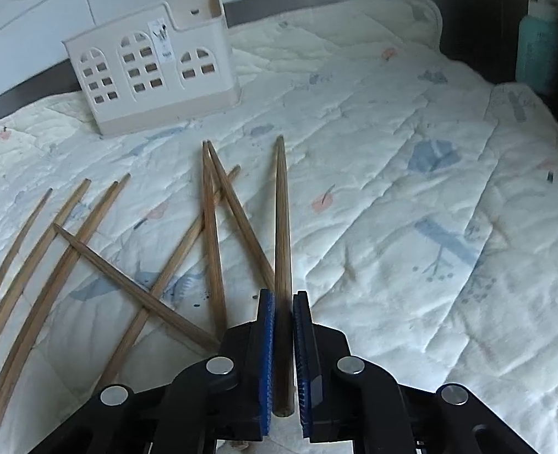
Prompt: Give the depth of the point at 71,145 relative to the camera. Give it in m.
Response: 0.401 m

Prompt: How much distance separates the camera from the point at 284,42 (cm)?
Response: 40.0 cm

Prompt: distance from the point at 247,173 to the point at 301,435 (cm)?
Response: 19.3 cm

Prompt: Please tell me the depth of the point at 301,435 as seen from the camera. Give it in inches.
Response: 4.6 in

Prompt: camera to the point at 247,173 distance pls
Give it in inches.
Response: 10.2 in

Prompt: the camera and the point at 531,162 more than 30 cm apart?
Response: no

